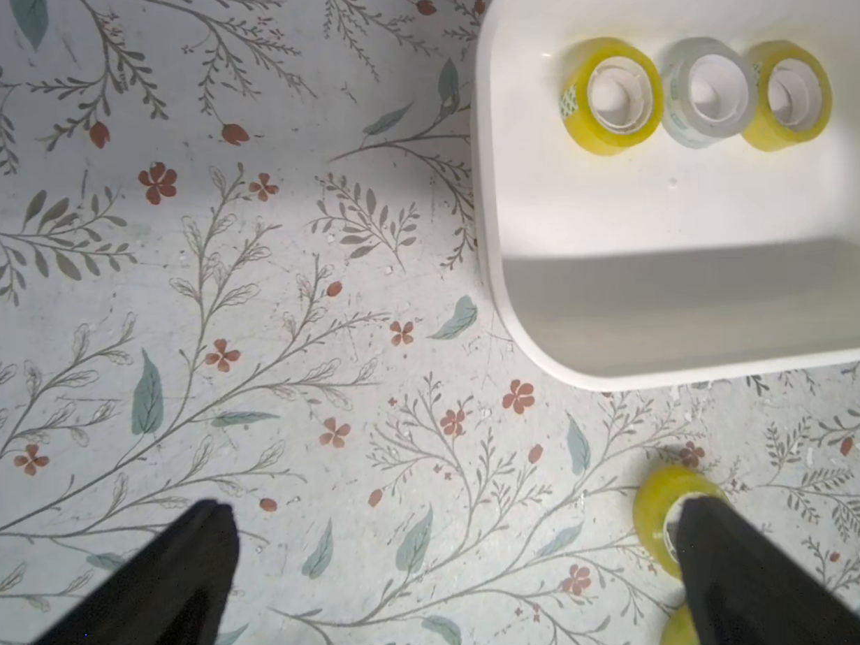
To fit around the boxed yellow roll at pixel <613, 103>, the fingers should spread 4.9 centimetres.
From the viewpoint of this photo, the boxed yellow roll at pixel <613, 103> is 25.1 centimetres away.
